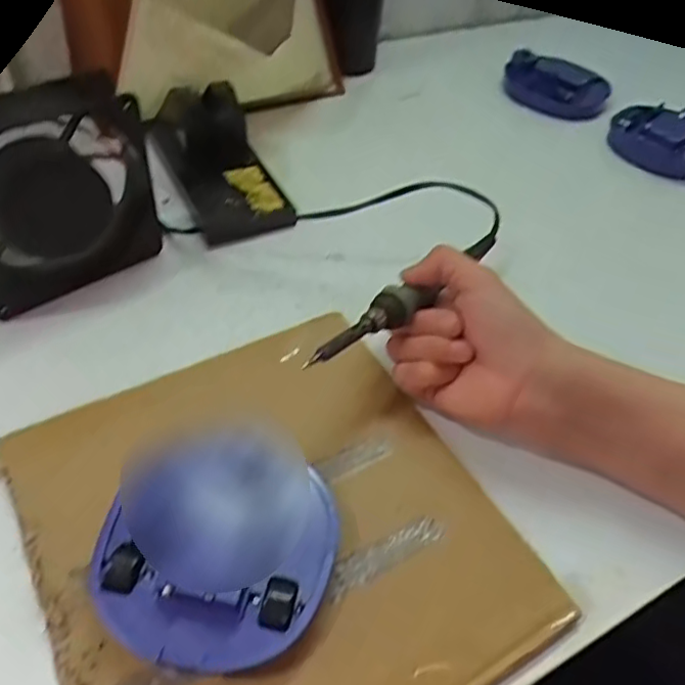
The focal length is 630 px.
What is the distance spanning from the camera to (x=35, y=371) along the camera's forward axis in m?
0.380

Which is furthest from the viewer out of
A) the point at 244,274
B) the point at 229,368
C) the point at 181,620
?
the point at 244,274

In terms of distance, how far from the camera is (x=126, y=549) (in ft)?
0.941

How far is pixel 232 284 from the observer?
17.24 inches

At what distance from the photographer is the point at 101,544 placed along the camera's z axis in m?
0.288

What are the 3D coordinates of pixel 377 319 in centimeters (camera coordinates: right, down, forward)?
(1.9, -1.3, 34.1)

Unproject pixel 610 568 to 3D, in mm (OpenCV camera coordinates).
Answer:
(139, 117, 324)

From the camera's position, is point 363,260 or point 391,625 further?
point 363,260

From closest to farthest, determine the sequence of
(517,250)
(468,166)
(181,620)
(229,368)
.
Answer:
(181,620) → (229,368) → (468,166) → (517,250)

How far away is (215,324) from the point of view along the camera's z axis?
418mm

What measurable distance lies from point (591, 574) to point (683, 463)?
74mm

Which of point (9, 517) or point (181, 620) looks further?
point (9, 517)

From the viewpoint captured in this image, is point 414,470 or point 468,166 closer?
point 414,470

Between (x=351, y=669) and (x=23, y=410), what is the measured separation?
228mm

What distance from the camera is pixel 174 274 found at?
44.4 cm

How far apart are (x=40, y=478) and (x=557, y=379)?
10.69 inches

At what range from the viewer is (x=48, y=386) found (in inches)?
14.65

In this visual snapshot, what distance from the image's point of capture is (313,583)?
285mm

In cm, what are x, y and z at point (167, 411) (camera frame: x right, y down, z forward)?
(-9.9, 3.9, 35.6)

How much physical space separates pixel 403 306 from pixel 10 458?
0.224 meters

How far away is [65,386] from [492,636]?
272mm

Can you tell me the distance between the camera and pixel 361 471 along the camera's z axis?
1.119 ft

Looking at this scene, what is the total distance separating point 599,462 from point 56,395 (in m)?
0.309
